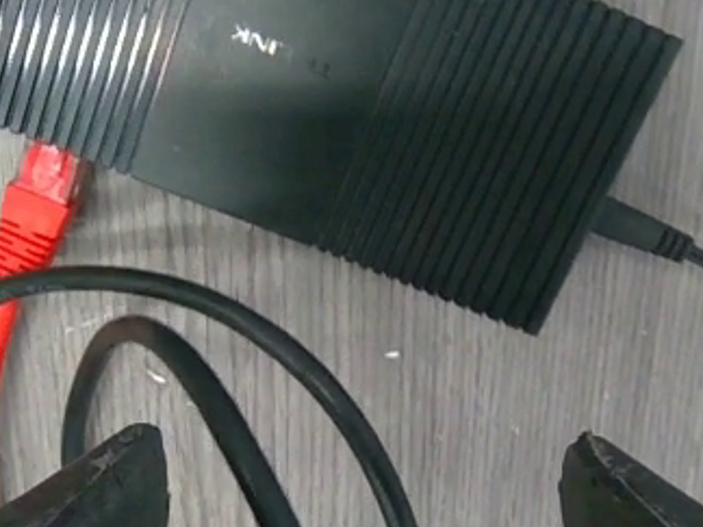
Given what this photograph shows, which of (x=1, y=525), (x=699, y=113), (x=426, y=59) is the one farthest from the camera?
(x=699, y=113)

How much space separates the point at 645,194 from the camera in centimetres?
21.4

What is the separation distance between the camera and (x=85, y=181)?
0.211 m

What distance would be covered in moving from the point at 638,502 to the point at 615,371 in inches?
4.91

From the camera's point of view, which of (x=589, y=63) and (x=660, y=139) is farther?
(x=660, y=139)

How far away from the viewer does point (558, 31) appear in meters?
0.178

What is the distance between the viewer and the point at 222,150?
0.184 metres

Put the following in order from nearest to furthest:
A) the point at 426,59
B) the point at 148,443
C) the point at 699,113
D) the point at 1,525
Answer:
1. the point at 1,525
2. the point at 148,443
3. the point at 426,59
4. the point at 699,113

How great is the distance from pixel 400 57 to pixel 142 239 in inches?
2.93

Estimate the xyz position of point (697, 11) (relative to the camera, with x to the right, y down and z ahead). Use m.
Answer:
(0.075, -0.054, 0.203)

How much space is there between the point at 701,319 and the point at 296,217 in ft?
0.339

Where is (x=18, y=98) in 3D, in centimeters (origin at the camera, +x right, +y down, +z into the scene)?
(-6.3, -3.1, 18.2)

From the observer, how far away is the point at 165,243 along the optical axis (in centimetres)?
21.6

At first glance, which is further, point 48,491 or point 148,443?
point 148,443

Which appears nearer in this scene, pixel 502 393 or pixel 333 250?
pixel 333 250

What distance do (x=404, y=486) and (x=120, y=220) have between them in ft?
0.311

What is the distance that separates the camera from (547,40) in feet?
0.586

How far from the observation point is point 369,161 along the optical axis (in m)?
0.186

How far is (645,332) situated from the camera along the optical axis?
8.77 inches

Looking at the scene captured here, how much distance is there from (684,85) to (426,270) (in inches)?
2.87

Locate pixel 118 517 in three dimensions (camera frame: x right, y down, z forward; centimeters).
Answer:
(-2.9, 3.2, 11.6)

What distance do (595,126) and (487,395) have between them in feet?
0.246

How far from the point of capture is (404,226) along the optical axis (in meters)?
0.189
